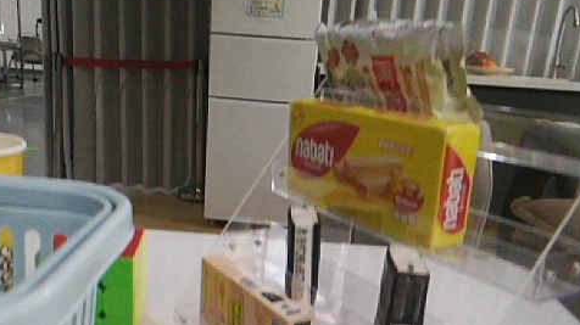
Q1. Not the length, the width: how wide is the yellow nabati box at pixel (x=390, y=169) in cm? A rough figure will do.
A1. 9

